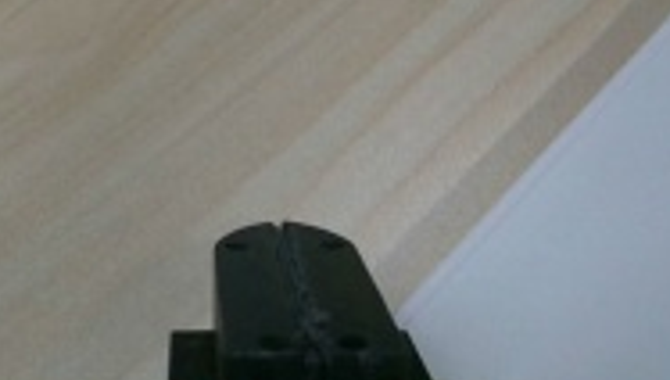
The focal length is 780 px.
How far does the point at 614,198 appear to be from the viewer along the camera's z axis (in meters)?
0.127

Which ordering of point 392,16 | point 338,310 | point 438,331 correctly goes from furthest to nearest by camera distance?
1. point 392,16
2. point 438,331
3. point 338,310

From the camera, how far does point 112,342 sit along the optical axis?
0.110 m

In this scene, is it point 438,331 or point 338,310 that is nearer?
point 338,310

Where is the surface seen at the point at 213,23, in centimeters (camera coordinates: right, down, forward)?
(-2.2, -3.0, 14.1)

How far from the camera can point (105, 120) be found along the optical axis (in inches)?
5.08

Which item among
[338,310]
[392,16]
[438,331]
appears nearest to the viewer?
[338,310]

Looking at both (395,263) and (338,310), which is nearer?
(338,310)

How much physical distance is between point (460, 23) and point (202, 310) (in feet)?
0.230

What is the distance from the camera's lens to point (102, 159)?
4.94 inches

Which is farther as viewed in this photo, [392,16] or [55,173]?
[392,16]

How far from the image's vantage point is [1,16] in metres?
0.139

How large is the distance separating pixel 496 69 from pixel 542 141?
0.051 feet

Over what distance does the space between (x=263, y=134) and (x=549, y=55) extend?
5.1 centimetres

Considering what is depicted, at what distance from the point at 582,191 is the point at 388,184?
0.030 m

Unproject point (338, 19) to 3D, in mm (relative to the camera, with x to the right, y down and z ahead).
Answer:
(0, -30, 143)

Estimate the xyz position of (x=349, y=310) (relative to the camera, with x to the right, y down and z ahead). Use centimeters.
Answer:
(0.1, 1.3, 8.2)

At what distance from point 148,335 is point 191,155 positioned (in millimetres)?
31

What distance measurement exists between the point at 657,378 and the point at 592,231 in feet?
0.076

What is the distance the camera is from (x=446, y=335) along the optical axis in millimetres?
115

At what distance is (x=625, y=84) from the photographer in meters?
0.139

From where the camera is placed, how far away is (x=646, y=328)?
4.61 inches

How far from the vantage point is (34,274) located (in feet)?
0.375
